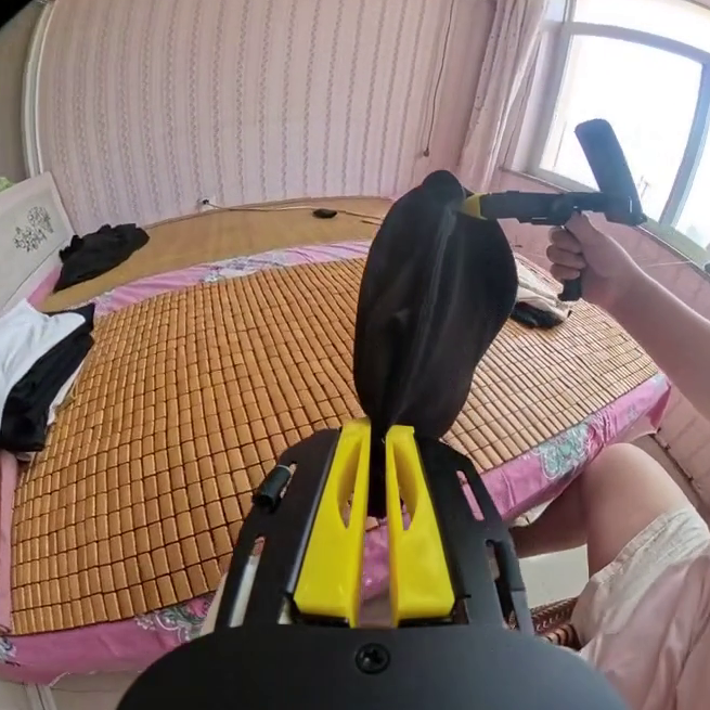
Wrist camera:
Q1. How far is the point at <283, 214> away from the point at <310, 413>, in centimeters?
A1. ~140.7 cm

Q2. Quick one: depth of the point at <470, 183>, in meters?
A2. ~2.109 m

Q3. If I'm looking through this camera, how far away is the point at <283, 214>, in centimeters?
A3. ~161.6 cm

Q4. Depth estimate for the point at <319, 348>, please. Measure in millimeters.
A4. ~732 mm

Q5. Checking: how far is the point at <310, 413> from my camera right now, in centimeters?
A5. ~57.8 cm

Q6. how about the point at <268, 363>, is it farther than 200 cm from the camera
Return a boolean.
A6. false

